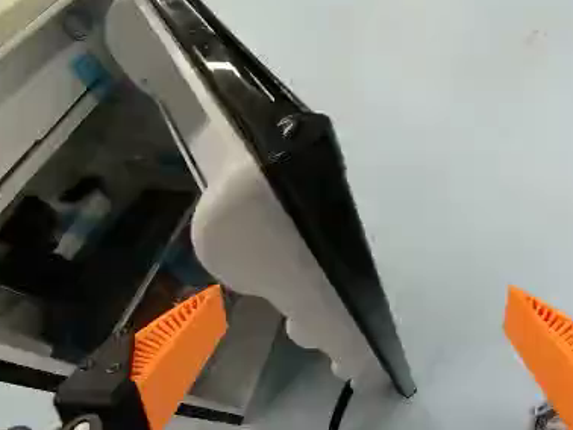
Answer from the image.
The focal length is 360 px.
Q: How far into the scene is pixel column 235, row 373, counting from the camera?
A: The camera is 30.7 inches from pixel column 235, row 373.
Q: Find the depth of pixel column 541, row 43.
A: It's about 49.9 inches away.
Q: How far is pixel column 544, row 165 from me, looking through this camera?
A: About 38.2 inches.
